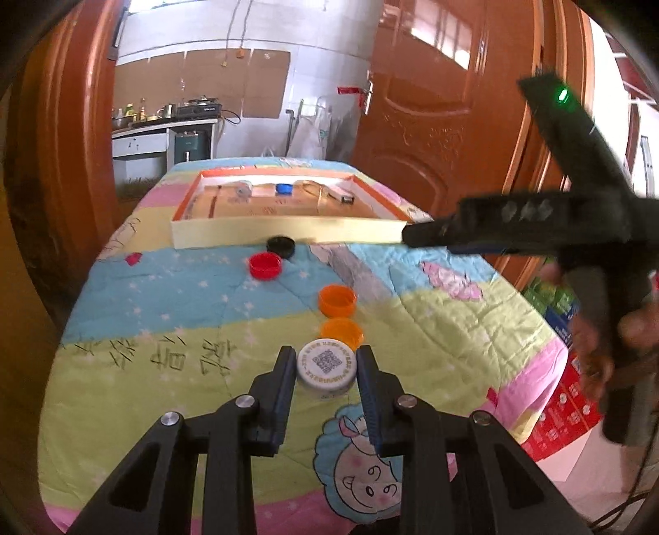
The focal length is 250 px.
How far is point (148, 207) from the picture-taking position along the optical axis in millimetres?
303

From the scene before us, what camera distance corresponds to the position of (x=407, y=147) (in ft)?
2.62

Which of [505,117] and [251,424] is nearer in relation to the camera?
[251,424]

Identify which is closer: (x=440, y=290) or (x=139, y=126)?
(x=440, y=290)

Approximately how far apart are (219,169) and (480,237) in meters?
0.44

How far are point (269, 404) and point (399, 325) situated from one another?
150mm

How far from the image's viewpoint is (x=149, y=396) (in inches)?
4.48

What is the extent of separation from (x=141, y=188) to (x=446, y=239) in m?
2.11

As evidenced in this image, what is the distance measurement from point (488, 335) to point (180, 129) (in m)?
1.91

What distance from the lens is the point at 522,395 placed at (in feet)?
0.51

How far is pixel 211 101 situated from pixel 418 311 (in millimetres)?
1842

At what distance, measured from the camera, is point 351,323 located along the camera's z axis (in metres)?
0.18

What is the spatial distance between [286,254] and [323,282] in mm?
50

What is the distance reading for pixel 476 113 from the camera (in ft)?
1.64

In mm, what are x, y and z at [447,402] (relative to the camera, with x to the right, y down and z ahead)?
(83, 80, 149)

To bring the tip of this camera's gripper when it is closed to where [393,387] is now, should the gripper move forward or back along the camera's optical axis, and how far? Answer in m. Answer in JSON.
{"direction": "back", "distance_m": 0.043}

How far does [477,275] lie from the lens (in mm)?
305

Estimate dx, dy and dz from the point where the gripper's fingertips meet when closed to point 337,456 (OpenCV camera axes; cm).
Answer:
(0.6, 5.7, -1.5)

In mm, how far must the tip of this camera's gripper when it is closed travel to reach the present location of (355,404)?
43

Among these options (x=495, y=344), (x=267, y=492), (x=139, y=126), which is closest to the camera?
(x=267, y=492)

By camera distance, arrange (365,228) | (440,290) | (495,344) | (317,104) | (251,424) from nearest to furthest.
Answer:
(251,424) < (495,344) < (440,290) < (365,228) < (317,104)

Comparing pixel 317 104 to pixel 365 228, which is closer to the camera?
pixel 365 228

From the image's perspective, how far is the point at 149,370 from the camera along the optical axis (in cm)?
12.7

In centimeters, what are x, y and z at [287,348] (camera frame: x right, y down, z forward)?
(-1.8, 2.8, 11.4)

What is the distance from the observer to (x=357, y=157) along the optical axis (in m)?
1.11

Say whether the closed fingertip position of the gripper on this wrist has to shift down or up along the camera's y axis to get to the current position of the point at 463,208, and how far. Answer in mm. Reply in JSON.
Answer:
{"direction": "up", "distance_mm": 69}

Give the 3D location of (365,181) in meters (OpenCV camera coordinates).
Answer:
(0.097, -0.271, 0.598)
